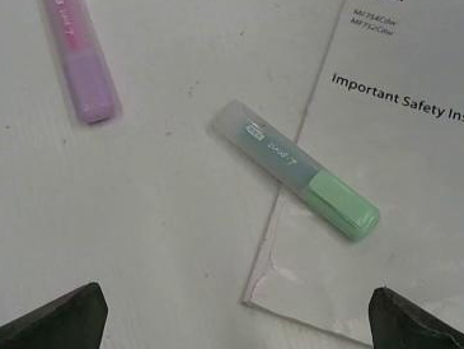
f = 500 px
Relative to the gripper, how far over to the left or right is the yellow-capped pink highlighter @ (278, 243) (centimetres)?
No yellow-capped pink highlighter in view, so I can't say.

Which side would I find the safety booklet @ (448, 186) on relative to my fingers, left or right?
right

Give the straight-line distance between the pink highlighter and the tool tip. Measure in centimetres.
24.6 centimetres

